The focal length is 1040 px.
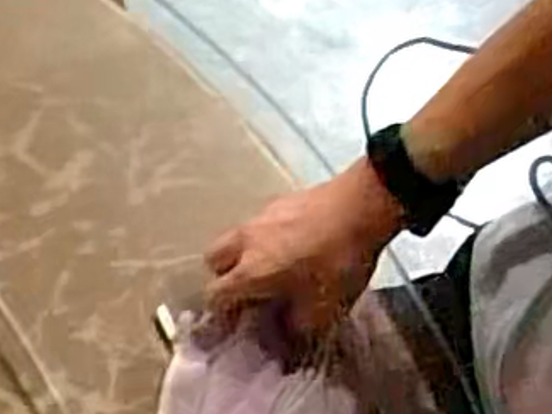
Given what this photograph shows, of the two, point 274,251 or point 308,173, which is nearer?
point 274,251

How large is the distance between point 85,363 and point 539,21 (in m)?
0.369

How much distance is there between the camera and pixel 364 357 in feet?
2.377

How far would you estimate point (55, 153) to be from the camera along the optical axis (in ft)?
2.518

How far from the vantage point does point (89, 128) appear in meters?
0.780

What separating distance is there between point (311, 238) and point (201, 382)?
0.441 feet

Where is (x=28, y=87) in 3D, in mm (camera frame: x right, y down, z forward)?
(-190, -92, 788)

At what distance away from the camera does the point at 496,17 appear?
192.1 centimetres

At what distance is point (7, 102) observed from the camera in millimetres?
781

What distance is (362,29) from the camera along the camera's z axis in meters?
1.846

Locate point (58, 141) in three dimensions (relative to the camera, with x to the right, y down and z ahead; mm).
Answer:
(-163, -49, 772)

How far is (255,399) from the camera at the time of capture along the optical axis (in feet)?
2.178

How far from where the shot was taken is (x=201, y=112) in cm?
79.4

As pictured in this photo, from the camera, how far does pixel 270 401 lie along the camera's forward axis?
66.2 cm

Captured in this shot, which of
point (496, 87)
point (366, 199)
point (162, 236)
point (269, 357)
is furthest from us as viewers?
point (162, 236)

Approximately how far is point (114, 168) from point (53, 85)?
0.088 meters

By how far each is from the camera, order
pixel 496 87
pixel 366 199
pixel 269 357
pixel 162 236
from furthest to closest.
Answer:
pixel 162 236
pixel 269 357
pixel 366 199
pixel 496 87

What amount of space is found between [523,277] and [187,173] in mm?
251

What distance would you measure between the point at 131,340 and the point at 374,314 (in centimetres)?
16.9

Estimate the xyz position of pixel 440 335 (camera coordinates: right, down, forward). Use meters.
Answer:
(0.115, 0.090, 0.749)

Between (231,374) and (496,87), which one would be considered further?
(231,374)

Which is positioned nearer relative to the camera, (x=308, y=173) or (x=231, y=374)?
(x=231, y=374)
